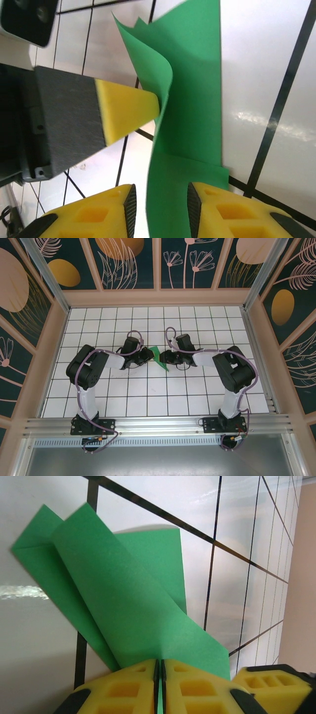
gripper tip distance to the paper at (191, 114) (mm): 49
